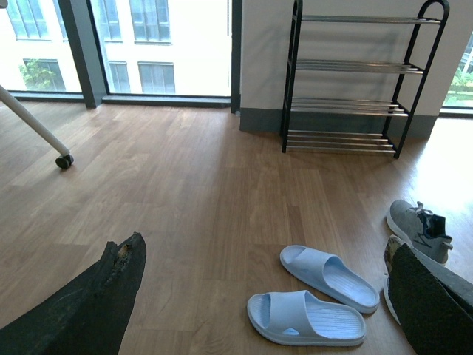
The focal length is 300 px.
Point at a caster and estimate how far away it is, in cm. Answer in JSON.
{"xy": [63, 162], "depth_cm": 116.9}
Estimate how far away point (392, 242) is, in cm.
9.3
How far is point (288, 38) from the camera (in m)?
1.244
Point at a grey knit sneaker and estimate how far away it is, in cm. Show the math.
Pixel: (421, 228)
Edges: (390, 207), (452, 247)
Apparent span = √((452 − 390)² + (247 − 207)²) = 74 px
True span ≈ 19.9 cm
Depth = focal length × true span / apparent span = 300 × 19.9 / 74 = 80.7 cm
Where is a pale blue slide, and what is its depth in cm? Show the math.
Pixel: (322, 270)
Edges: (323, 291), (340, 259)
Apparent span = √((340 − 323)² + (291 − 259)²) = 36 px
True span ≈ 8.8 cm
Depth = focal length × true span / apparent span = 300 × 8.8 / 36 = 73.3 cm
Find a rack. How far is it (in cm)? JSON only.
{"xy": [370, 140], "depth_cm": 136.9}
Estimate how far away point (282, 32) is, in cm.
123.3
